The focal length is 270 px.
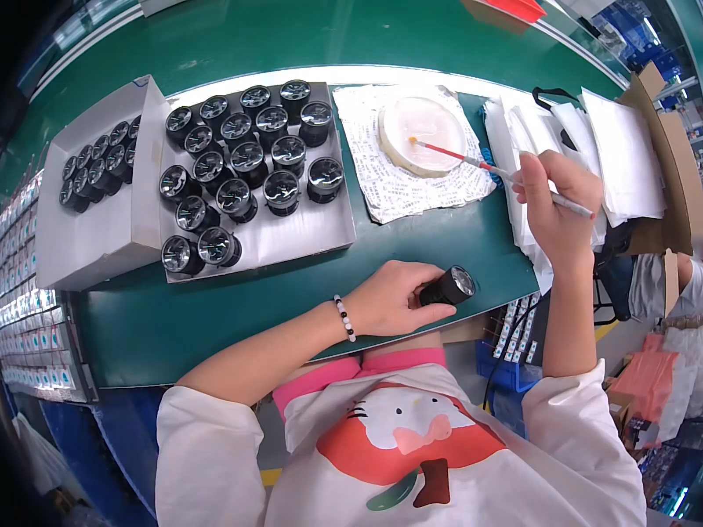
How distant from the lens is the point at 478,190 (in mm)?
338

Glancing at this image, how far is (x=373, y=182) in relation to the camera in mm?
312

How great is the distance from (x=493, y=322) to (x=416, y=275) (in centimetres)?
78.8

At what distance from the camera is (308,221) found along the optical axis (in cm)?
29.3

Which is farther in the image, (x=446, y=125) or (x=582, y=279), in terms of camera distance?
(x=446, y=125)

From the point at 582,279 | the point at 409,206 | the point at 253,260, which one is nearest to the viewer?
the point at 582,279

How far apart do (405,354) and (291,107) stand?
0.470 m

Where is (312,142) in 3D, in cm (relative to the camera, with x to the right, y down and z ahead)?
(-4.8, -13.8, 28.6)

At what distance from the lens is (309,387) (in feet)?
1.378

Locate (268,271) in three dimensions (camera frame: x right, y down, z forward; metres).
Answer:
(-0.091, 0.008, 0.286)

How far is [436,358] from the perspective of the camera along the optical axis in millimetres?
504

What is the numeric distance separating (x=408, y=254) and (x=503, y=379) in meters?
1.003

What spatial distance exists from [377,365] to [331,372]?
0.328ft

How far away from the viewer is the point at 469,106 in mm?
355

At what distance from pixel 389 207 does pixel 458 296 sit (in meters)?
0.132

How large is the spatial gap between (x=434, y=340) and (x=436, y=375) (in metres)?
0.086

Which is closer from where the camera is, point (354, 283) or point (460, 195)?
point (354, 283)

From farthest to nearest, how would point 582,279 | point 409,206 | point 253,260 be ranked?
point 409,206
point 253,260
point 582,279

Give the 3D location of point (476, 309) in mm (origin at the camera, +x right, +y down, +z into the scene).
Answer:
(165, 62, 329)

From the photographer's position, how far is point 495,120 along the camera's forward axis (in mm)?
331

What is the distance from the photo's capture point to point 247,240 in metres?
0.278

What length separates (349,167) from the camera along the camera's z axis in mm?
309
